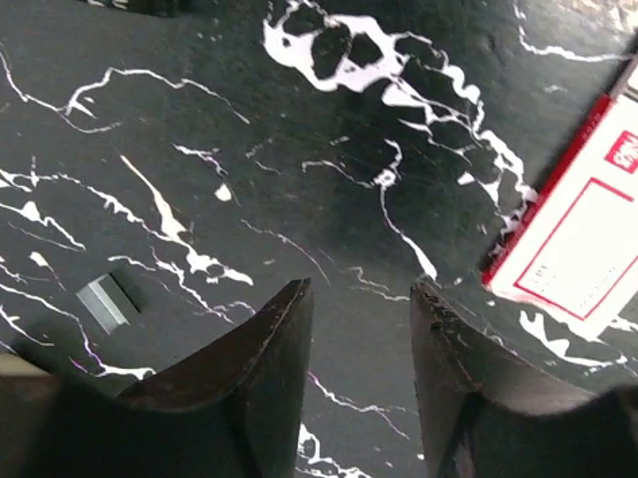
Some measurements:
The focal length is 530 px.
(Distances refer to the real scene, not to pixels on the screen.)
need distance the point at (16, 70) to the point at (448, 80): My estimate is 0.148 m.
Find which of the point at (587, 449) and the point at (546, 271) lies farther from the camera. The point at (546, 271).
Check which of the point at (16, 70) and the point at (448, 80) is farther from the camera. Probably the point at (16, 70).
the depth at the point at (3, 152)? That's 0.205 m.
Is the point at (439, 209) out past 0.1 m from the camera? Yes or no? Yes
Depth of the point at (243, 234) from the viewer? I'd estimate 0.193 m.
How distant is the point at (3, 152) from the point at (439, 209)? They're about 0.163 m apart.
